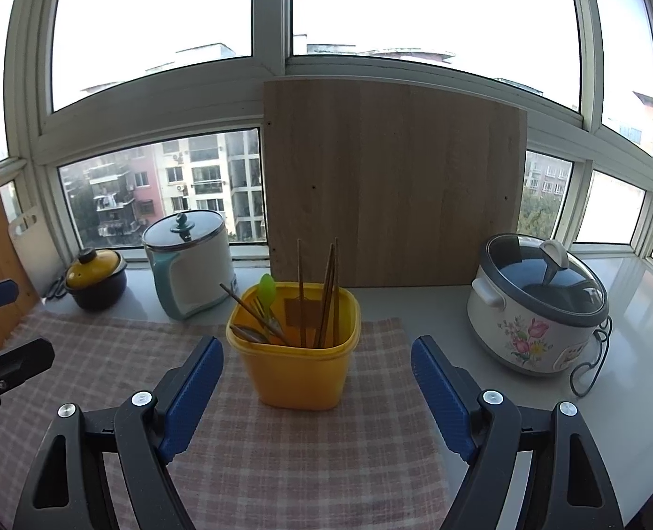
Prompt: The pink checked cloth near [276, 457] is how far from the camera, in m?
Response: 0.293 meters

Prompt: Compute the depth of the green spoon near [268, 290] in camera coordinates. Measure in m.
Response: 0.359 meters

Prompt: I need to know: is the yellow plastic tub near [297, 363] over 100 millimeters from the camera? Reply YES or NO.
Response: YES

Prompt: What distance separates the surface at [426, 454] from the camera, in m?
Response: 0.289 meters

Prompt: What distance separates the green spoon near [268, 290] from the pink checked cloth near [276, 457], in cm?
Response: 21.4 centimeters

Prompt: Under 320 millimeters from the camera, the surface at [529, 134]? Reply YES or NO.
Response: NO

